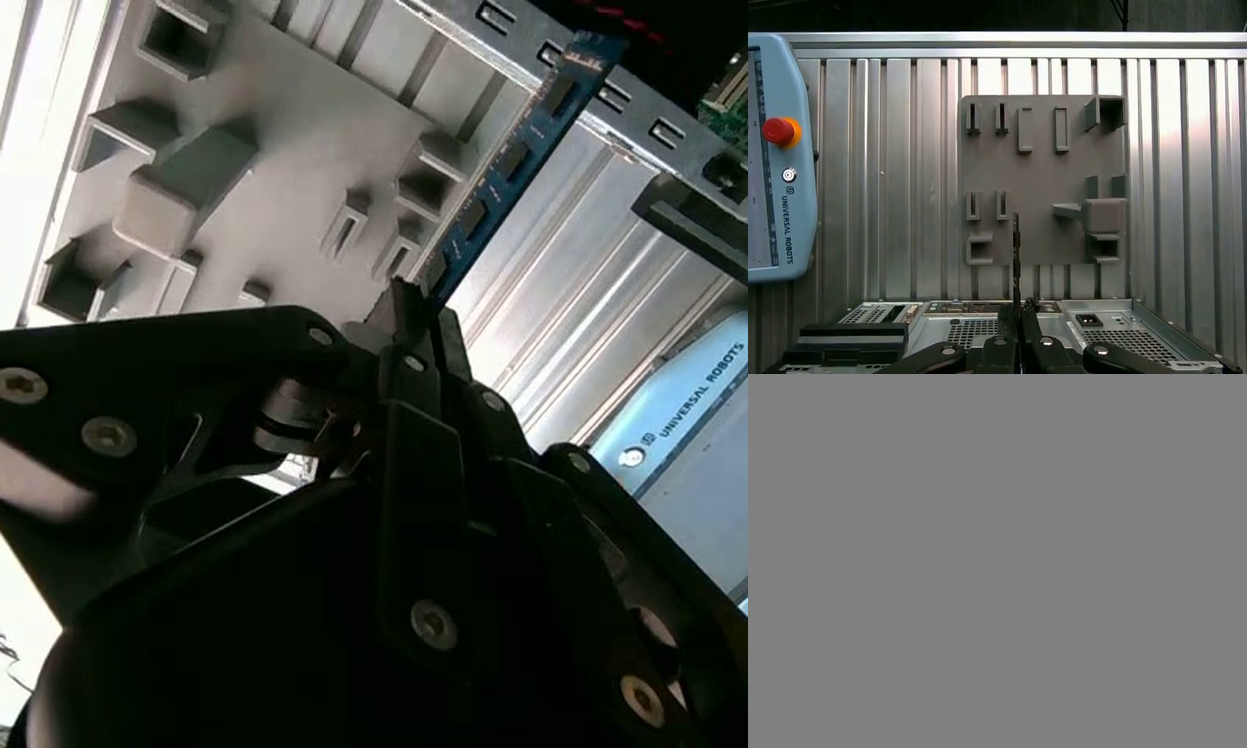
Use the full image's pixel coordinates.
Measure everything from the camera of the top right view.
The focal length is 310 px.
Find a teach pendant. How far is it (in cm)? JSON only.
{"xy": [775, 155], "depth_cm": 35.6}
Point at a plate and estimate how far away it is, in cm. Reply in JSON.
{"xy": [1044, 179], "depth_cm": 39.3}
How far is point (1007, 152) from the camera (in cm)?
39.3
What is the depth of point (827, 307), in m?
0.390
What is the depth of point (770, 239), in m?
0.361
